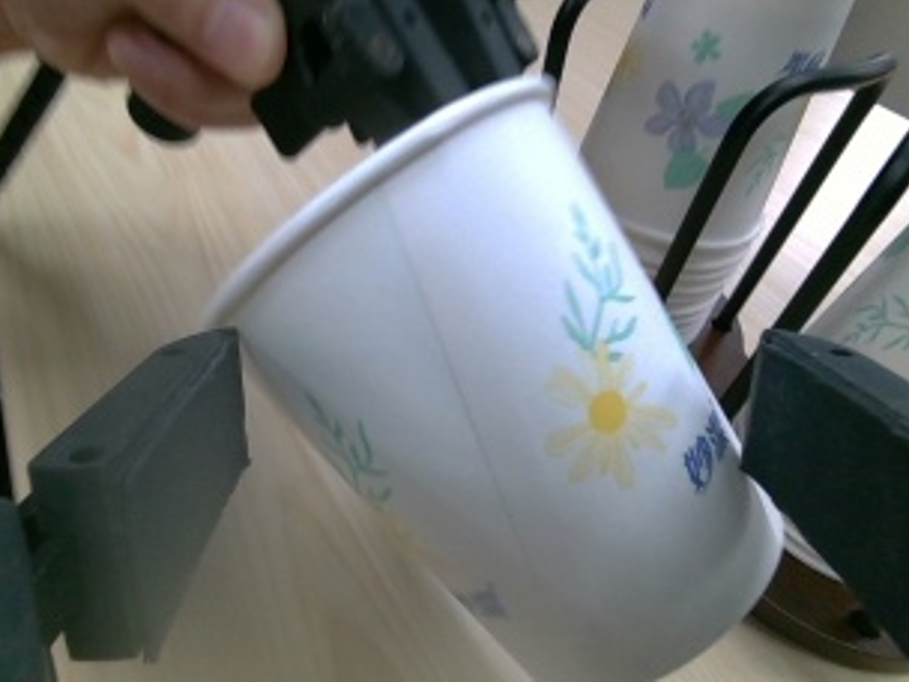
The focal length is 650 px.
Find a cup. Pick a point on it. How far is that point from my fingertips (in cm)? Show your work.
Where the fingertips would meet: at (486, 372), depth ~ 11.2 cm
Cup: at (444, 309), depth ~ 8.9 cm
Ahead = object depth - fingertip depth = 8.9 - 11.2 = -2.3 cm
Right of the fingertips ~ -0.8 cm
Down from the fingertips ~ -1.0 cm
Distance = sqrt(ahead**2 + right**2 + down**2) = sqrt((-2.3)**2 + (-0.8)**2 + (-1.0)**2) = 2.6 cm
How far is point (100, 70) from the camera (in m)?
0.162
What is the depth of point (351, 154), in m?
0.351
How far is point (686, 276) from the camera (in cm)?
22.0
